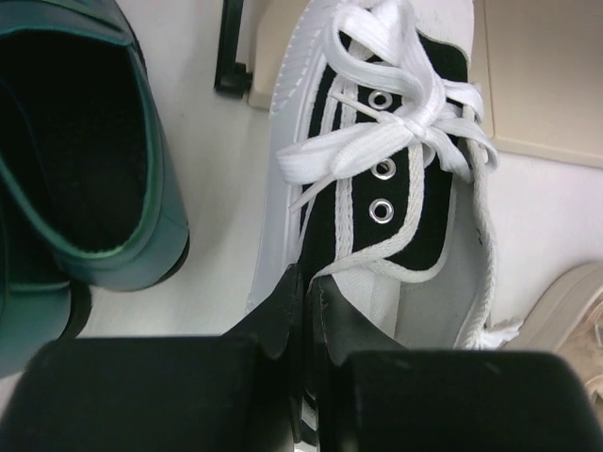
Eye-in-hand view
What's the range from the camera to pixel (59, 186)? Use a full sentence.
Pixel (59, 186) is at a depth of 21.3 cm.
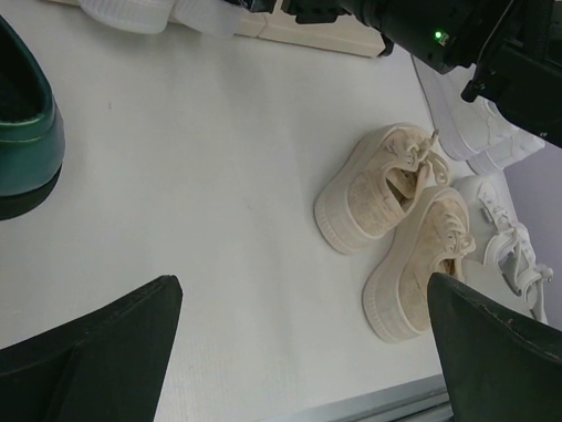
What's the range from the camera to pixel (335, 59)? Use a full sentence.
Pixel (335, 59) is at a depth of 60.3 cm.
